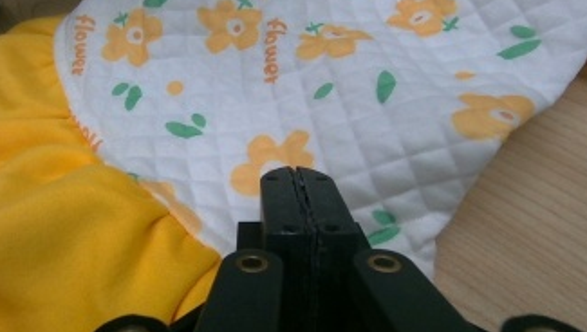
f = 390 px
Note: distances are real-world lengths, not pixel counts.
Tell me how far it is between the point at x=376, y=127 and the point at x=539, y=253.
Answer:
2.4 inches
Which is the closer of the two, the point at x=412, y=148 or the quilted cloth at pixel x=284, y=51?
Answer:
the point at x=412, y=148
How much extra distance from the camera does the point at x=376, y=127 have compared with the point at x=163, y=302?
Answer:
0.9 inches
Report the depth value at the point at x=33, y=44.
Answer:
6.7 inches
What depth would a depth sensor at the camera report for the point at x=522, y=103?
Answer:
5.0 inches
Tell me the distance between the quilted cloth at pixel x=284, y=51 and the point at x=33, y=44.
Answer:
4.6 inches
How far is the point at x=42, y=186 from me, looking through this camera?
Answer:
4.3 inches
